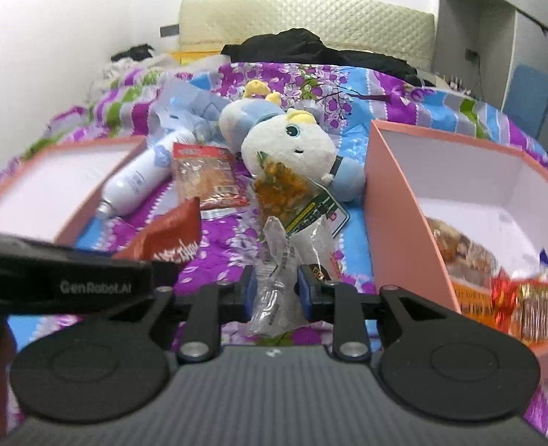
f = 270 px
Checking: how far is the pink box located at (399, 218) from my camera right now in mm?
=> 214mm
Checking: how far is the point at (439, 168) from my camera right now in mm?
=> 360mm
Checking: how far is the point at (362, 334) from my camera right now in mm?
=> 63mm
Checking: how far is the point at (501, 184) from my camera right now in mm?
=> 348mm
